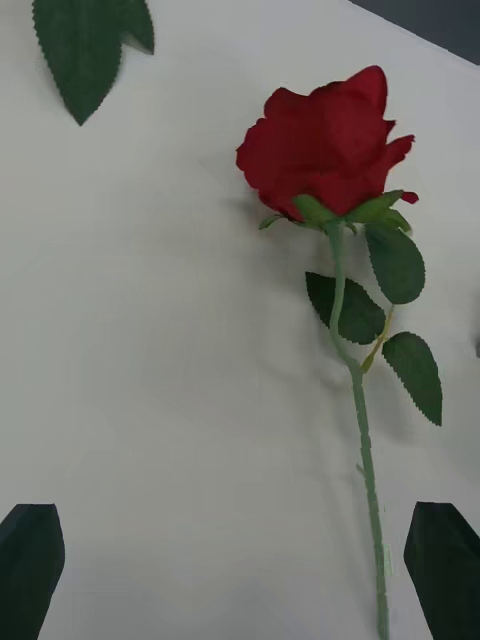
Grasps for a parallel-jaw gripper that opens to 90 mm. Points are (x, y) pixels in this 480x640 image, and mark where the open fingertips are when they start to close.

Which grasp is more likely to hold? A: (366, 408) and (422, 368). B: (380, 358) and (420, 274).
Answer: A

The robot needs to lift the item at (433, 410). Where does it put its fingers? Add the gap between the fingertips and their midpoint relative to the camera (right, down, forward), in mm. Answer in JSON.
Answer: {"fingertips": [[370, 416], [403, 330]], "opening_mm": 60, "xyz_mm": [93, 32, 244]}

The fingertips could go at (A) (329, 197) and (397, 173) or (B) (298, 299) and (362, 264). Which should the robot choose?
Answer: B

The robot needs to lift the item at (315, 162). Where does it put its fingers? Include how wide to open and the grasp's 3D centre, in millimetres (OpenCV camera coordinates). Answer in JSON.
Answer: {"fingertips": [[289, 82], [371, 235]], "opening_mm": 89, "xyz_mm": [48, -83, 202]}

